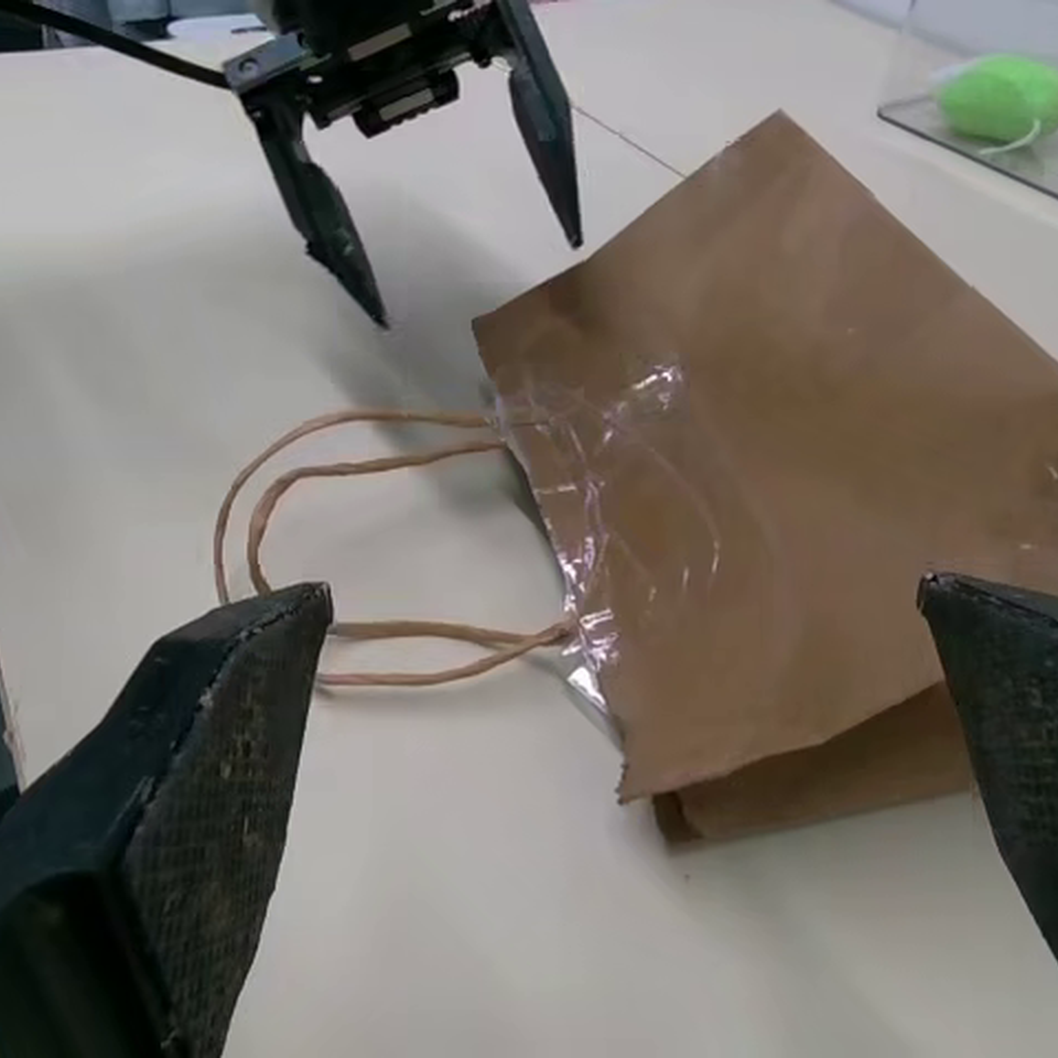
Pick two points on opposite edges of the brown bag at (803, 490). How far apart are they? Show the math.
Physical span ≈ 13.2 cm
Edges: (585, 657), (1016, 328)
Apparent span = √((1016 - 585)² + (657 - 328)²) = 542 px
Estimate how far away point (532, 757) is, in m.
0.22
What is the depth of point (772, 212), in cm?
26.4
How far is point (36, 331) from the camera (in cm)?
33.4
